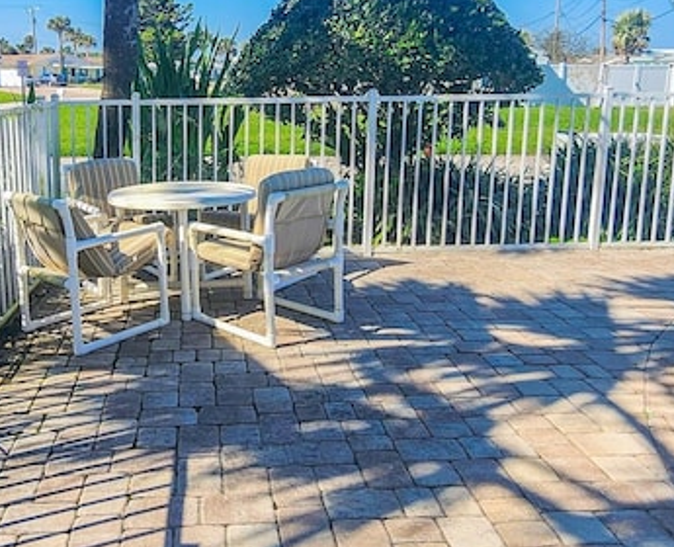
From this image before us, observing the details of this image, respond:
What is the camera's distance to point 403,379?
11.5 ft

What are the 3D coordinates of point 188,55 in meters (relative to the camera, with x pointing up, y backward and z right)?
(2.03, -6.07, -1.38)

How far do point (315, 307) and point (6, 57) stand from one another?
6688cm

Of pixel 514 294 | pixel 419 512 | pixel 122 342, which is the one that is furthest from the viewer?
pixel 514 294

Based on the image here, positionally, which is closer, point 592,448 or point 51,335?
point 592,448

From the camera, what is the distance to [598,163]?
6.29m

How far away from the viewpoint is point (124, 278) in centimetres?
407

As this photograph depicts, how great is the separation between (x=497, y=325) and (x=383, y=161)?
2.50m

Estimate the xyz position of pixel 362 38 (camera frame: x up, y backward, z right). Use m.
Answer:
(2.25, -6.44, 0.24)

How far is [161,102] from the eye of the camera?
17.7ft

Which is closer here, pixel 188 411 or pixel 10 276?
pixel 188 411

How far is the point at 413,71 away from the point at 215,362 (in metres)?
4.09

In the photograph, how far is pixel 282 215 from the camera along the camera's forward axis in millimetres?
3761

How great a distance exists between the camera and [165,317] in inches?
158

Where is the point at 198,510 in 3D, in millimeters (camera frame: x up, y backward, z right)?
(-792, -2365, -477)

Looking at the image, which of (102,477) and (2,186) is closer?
(102,477)

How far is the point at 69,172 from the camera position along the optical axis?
4.50m

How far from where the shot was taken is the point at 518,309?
4.73 m

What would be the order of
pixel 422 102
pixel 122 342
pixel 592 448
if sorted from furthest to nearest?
pixel 422 102 → pixel 122 342 → pixel 592 448

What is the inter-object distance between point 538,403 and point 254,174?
2.71 metres

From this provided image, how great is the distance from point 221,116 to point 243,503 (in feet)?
14.2

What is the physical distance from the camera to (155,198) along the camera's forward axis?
4.10 metres

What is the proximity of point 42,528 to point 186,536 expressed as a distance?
1.56ft
